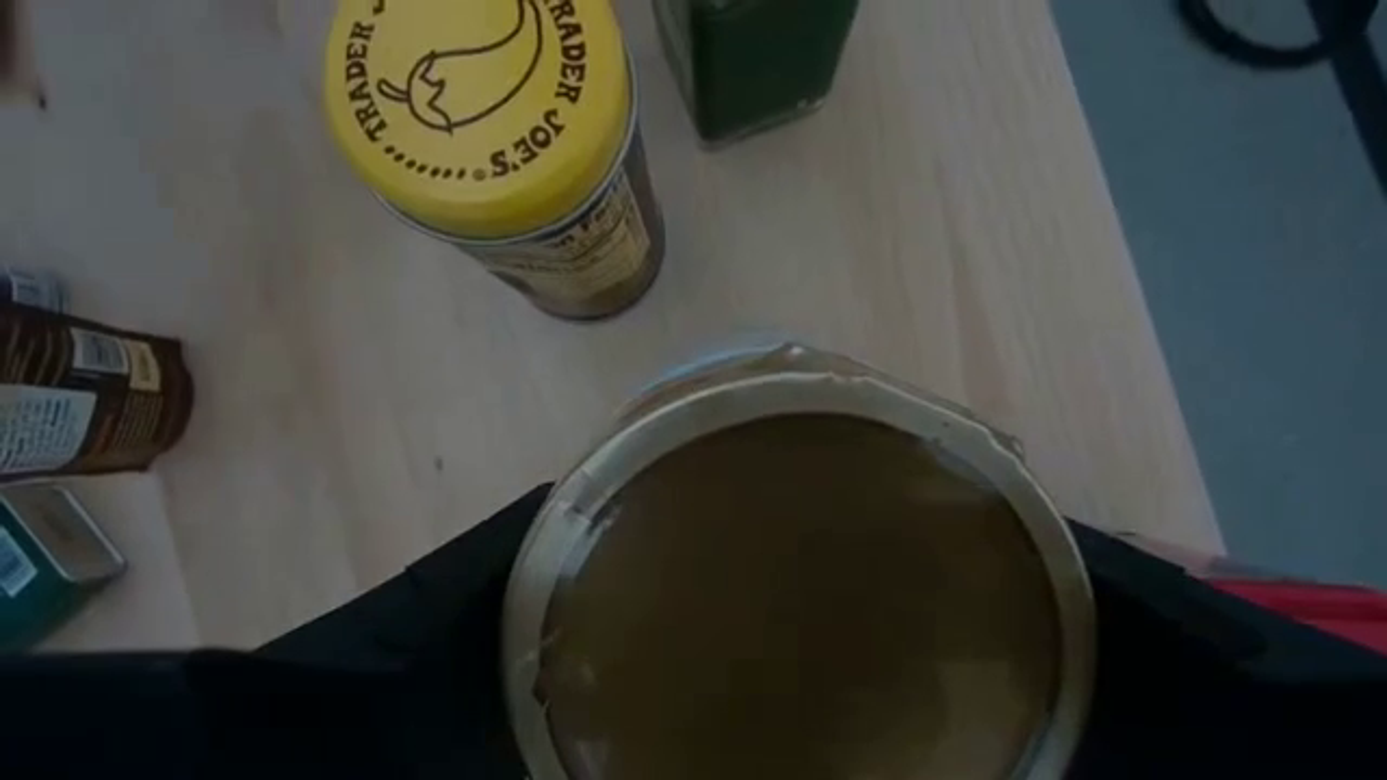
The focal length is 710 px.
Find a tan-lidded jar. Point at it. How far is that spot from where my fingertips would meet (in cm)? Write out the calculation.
Where the fingertips would meet: at (769, 513), depth ≈ 10.9 cm
Tan-lidded jar: at (802, 599), depth ≈ 7.1 cm
Ahead = object depth − fingertip depth = 7.1 − 10.9 = -3.8 cm
Right of the fingertips ≈ 0.0 cm
Down from the fingertips ≈ 0.2 cm
Straight-line distance = √(ahead² + right² + down²) = √((-3.8)² + 0.0² + 0.2²) = 3.8 cm
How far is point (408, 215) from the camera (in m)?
0.114
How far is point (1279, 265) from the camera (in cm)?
109.5
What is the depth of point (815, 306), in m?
0.214
